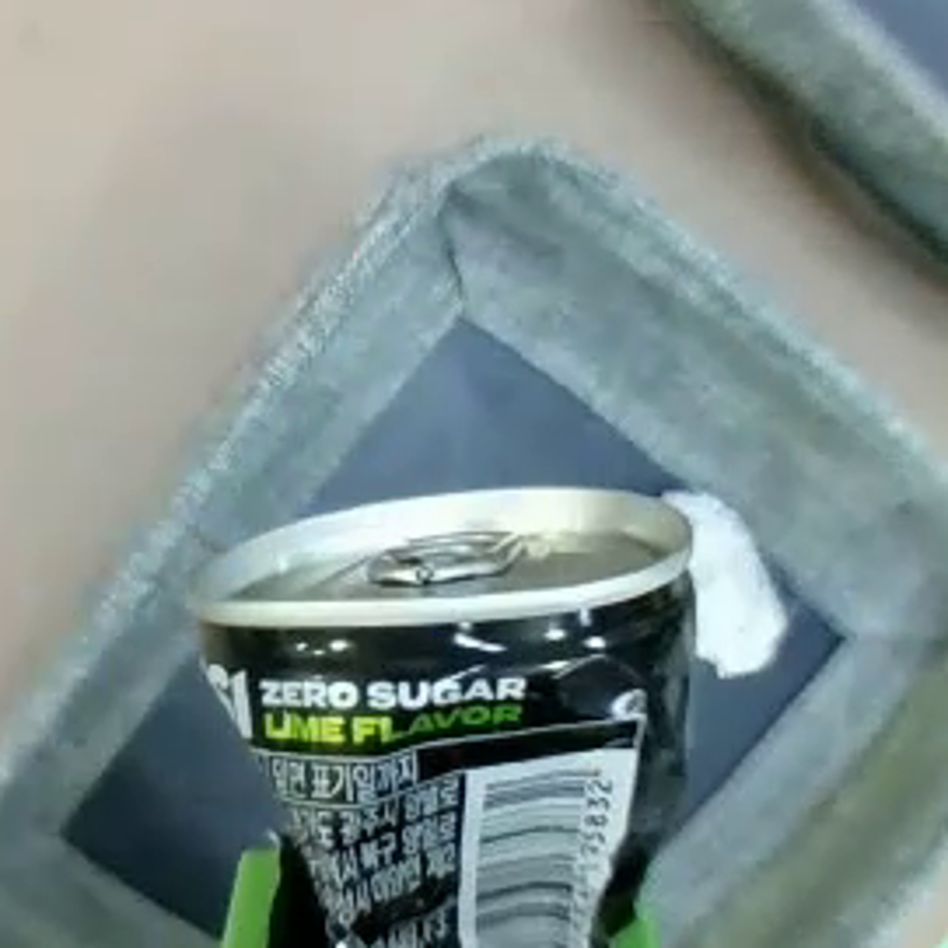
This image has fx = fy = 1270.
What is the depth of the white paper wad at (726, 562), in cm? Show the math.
Actual size ≈ 5.5 cm
Endpoints: (712, 496), (751, 673)
Size in pixels = sqrt((751 - 712)^2 + (673 - 496)^2) = 181 px
Distance = focal length * actual size / size in pixels = 1270 * 5.5 / 181 = 38.6 cm
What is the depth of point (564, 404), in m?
0.36
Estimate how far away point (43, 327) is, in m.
0.36
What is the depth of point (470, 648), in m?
0.11
